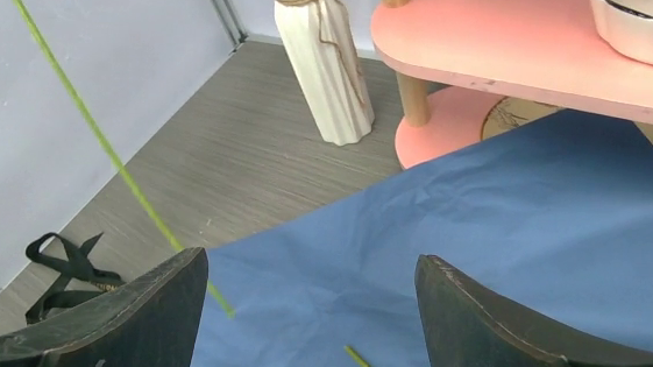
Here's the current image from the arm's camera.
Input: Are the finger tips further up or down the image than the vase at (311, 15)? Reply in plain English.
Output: The finger tips are further down in the image.
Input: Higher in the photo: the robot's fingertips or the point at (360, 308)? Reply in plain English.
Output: The robot's fingertips are higher in the photo.
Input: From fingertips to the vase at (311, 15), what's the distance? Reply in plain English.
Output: 40.6 centimetres, roughly.
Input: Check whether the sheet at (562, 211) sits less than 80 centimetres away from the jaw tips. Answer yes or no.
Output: Yes
